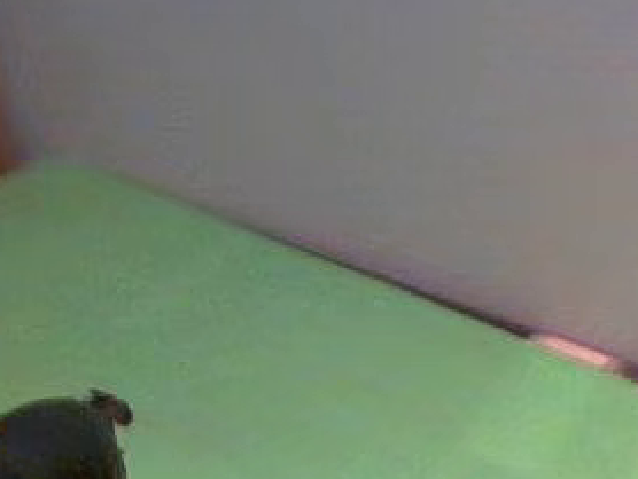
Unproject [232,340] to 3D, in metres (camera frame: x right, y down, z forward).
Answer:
(-0.042, 0.050, 0.457)

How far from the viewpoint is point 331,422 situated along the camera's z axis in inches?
16.05

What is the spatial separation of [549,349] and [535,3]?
164 millimetres

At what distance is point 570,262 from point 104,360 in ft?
0.74

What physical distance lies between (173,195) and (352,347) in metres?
0.18

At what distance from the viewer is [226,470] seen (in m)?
0.38

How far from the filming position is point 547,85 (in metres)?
0.41

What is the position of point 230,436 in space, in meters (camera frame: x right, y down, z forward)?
(-0.038, 0.085, 0.399)

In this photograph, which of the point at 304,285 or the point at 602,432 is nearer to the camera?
the point at 602,432

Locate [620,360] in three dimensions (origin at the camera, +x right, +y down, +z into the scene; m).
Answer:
(0.148, 0.060, 0.454)

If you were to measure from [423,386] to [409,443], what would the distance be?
0.04 m

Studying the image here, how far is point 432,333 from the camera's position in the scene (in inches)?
18.31

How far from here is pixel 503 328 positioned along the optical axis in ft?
1.59

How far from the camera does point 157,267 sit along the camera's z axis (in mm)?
512

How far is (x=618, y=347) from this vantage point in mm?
453

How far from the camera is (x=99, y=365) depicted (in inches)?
17.35

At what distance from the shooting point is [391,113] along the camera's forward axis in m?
0.46

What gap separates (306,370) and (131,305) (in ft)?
0.34

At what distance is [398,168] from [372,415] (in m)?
0.13
